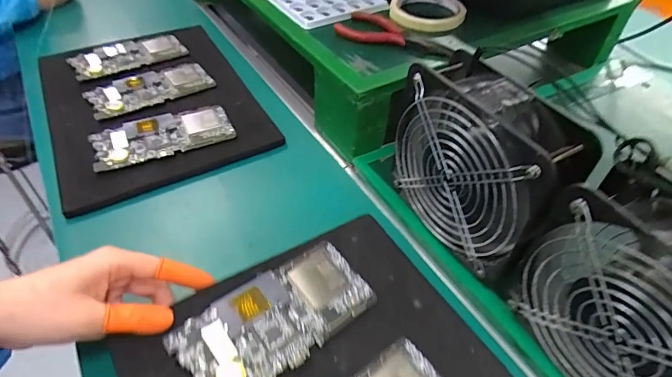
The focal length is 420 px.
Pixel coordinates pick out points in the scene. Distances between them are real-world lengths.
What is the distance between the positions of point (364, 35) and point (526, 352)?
0.360 metres

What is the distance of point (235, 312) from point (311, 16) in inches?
14.16

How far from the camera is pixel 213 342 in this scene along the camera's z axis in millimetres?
311

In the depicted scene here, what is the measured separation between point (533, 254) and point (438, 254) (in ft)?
0.357

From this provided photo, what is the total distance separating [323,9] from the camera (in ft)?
1.672

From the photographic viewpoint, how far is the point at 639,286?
0.781ft

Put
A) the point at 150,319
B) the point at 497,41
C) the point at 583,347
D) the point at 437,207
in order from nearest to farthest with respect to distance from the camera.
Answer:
the point at 583,347, the point at 150,319, the point at 437,207, the point at 497,41

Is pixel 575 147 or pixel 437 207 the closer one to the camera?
pixel 575 147

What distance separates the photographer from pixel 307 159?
509mm

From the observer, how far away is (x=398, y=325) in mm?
340

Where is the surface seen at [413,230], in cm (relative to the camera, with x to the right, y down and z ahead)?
(7.8, 4.2, 42.2)

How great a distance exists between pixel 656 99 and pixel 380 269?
0.472 meters

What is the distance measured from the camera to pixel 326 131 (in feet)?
1.609

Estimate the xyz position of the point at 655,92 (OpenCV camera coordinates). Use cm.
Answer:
(43.6, -13.2, 57.2)

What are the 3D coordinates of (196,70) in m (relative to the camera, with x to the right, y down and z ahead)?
(-0.201, -0.171, 0.605)

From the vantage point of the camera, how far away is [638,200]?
26.0 centimetres

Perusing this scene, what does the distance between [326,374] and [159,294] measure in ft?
0.488

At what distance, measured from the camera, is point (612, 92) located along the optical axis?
580mm

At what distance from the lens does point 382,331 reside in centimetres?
33.5

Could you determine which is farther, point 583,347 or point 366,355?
point 366,355

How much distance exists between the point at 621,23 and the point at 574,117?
42.2cm

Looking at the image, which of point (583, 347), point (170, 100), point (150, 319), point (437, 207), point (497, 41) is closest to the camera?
point (583, 347)

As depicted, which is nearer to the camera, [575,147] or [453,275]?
[575,147]
